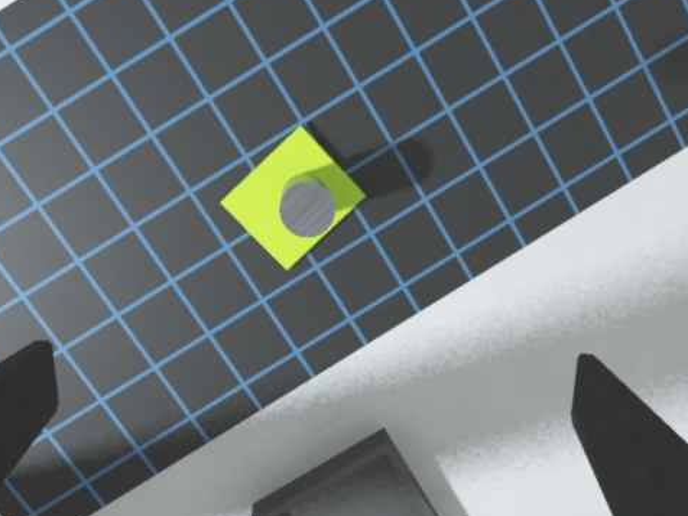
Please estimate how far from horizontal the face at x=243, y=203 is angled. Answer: 0 degrees
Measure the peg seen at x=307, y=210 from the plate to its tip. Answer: 69 mm
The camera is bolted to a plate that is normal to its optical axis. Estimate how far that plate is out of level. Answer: 10 degrees
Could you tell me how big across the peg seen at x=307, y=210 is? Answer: 26 mm
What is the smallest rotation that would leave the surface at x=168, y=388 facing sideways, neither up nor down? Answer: 90 degrees
